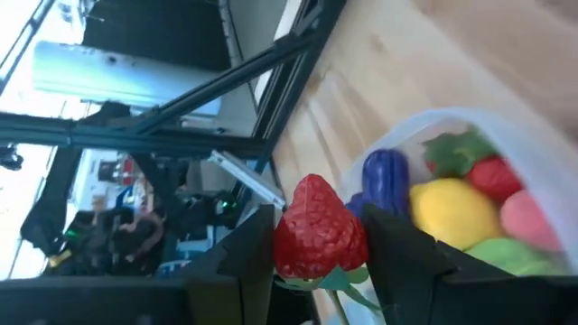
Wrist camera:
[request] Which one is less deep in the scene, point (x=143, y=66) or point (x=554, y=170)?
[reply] point (x=554, y=170)
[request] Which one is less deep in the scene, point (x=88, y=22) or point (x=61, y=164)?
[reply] point (x=61, y=164)
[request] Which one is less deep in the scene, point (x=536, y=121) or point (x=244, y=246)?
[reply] point (x=244, y=246)
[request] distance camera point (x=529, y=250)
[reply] 0.147 metres
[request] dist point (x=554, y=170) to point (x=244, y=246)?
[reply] 0.188 metres
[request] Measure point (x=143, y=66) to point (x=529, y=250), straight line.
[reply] 3.919 metres
